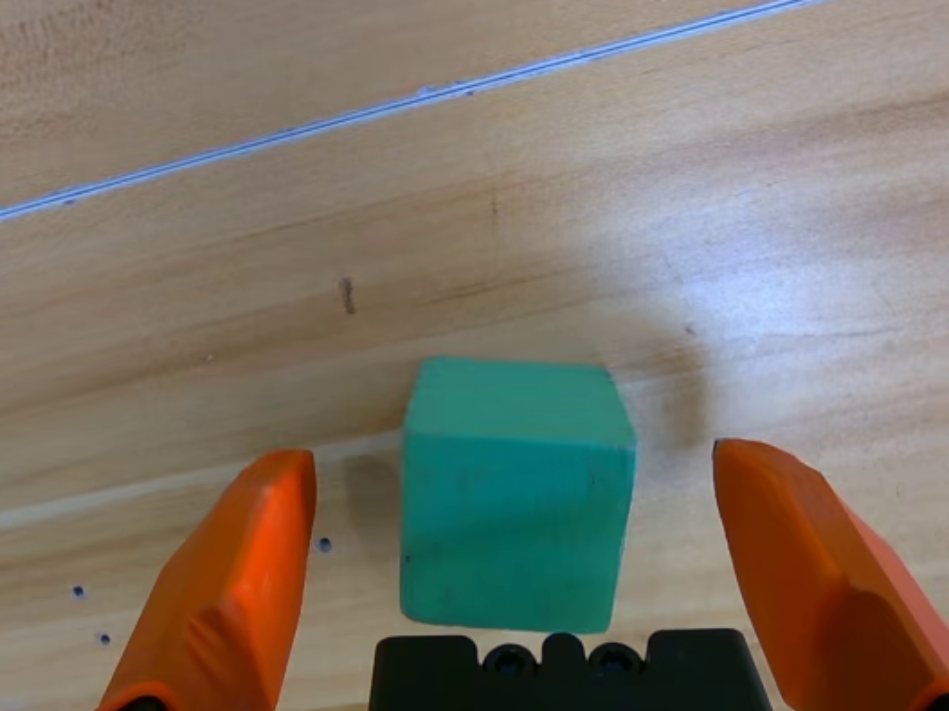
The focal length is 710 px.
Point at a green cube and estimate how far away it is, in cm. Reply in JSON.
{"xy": [514, 494], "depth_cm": 12.2}
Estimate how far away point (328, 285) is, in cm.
15.1
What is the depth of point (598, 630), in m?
0.133
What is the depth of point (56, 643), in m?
0.194
